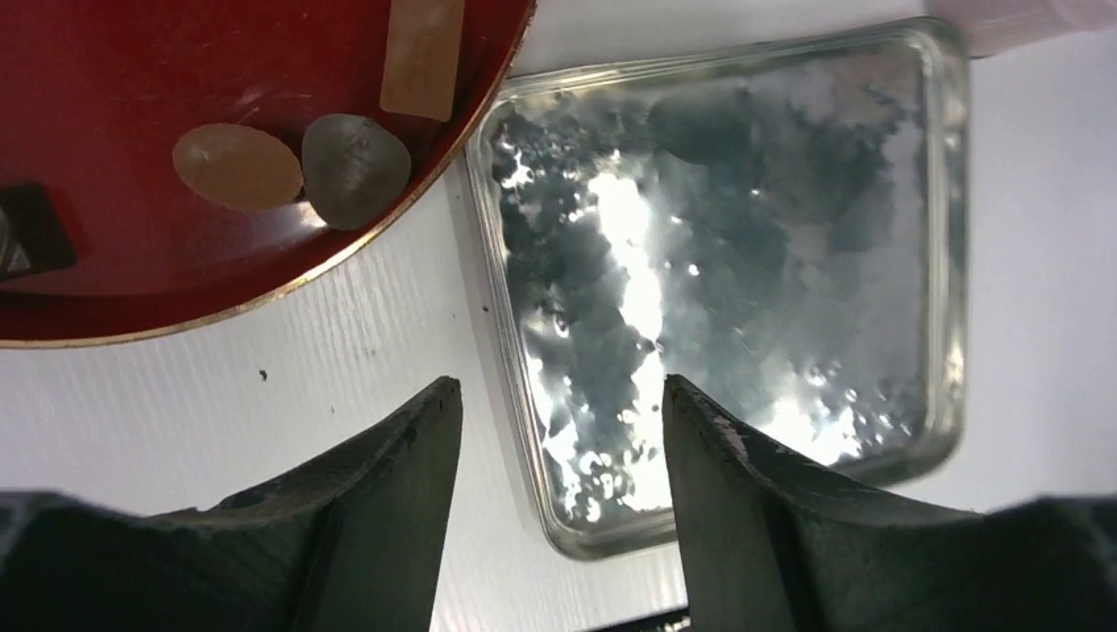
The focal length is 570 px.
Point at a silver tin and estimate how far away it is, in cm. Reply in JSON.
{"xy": [719, 191], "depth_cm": 21.4}
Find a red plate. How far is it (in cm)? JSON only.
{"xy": [125, 71], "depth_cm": 17.1}
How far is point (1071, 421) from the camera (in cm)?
26.8
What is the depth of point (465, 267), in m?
0.20
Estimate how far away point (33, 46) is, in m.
0.17
